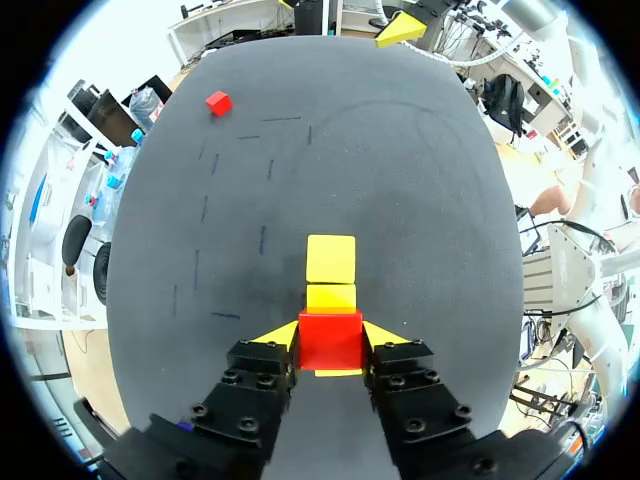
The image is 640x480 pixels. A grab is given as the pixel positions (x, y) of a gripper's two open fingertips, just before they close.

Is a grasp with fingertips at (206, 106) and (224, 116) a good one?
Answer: Yes

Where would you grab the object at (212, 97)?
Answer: [[206, 107], [236, 106]]

